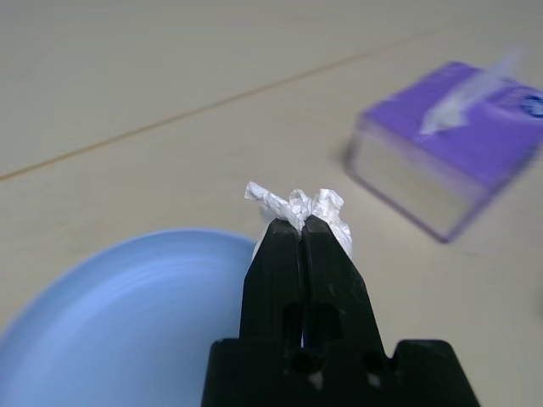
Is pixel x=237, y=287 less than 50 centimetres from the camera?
Yes
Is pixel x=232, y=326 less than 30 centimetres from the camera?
Yes
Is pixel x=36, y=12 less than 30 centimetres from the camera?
No
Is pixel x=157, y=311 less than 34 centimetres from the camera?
Yes
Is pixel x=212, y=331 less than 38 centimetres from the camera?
Yes
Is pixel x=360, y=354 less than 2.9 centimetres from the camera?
No
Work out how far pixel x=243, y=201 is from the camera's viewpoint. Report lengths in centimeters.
27.9 centimetres
